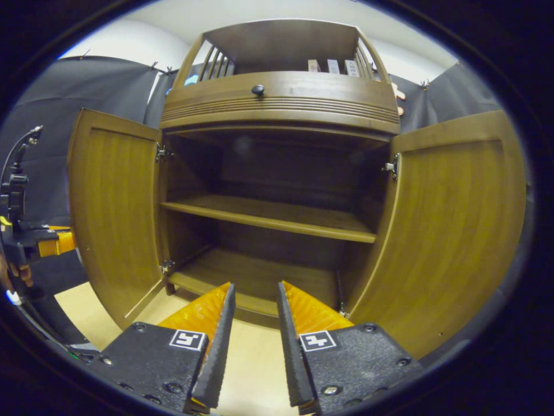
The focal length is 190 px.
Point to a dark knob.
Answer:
(258, 90)

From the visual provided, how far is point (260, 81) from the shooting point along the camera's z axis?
29.9 centimetres

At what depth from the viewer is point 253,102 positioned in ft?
1.033

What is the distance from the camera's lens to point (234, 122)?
339 millimetres

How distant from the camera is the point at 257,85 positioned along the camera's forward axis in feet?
0.995

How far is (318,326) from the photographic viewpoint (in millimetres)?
73

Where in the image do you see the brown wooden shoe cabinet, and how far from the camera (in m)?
(279,110), 0.305 m

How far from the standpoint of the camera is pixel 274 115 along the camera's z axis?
1.016 ft
